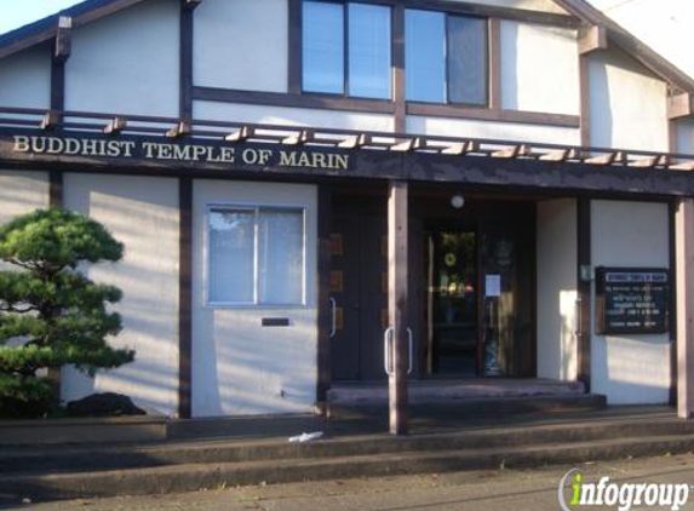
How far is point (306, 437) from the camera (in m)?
9.91
